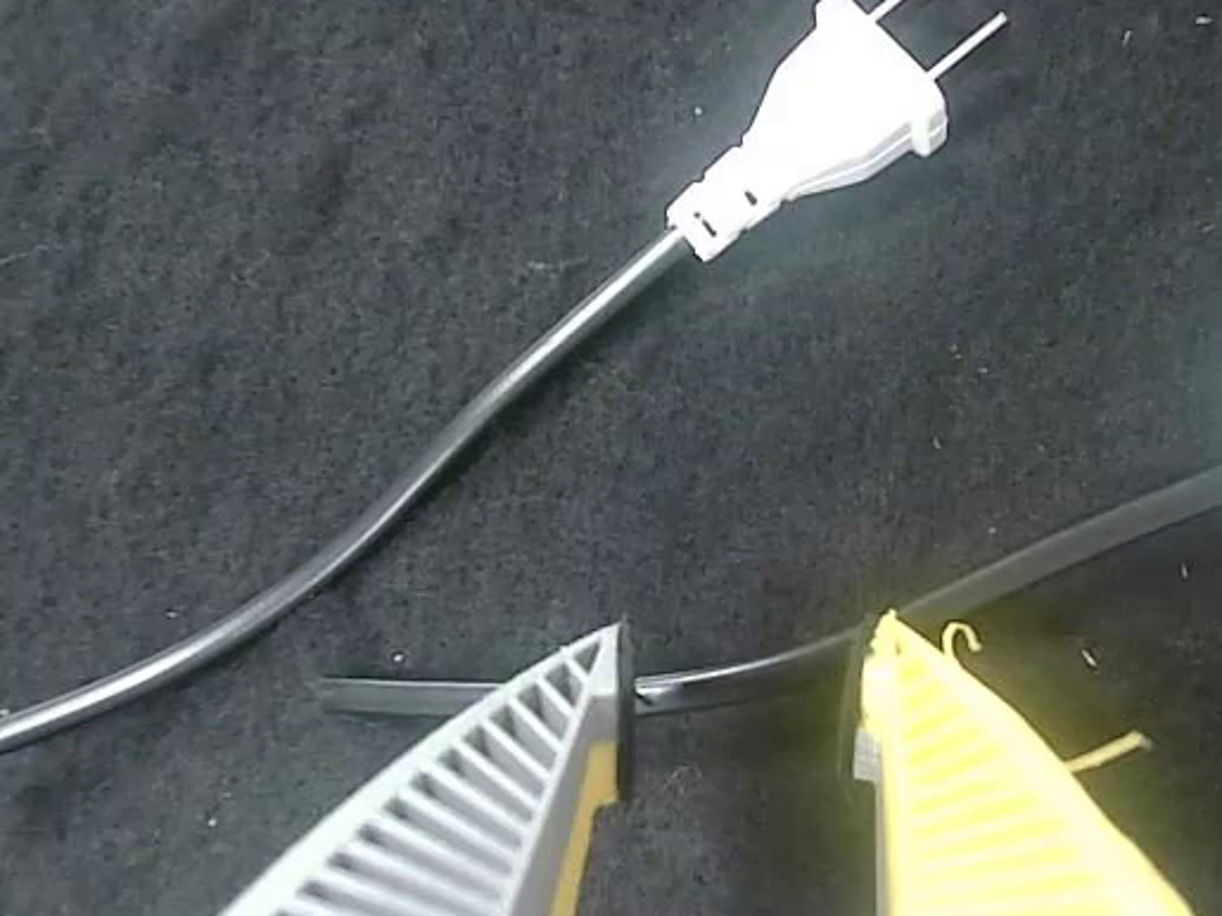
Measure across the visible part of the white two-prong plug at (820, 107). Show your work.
Actual span ≈ 2.0 cm
Opposite edges: (775, 74), (892, 160)
Apparent span = √((892 - 775)² + (160 - 74)²) = 145 px
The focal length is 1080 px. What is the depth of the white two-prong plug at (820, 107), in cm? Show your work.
Depth = focal length · actual span / apparent span = 1080 · 2.0 / 145 = 14.9 cm
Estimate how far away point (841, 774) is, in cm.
13.8
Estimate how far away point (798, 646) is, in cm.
14.5
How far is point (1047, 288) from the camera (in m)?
0.15
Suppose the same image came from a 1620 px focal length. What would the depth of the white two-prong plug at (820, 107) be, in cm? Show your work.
Depth = focal length · actual span / apparent span = 1620 · 2.0 / 145 = 22.3 cm
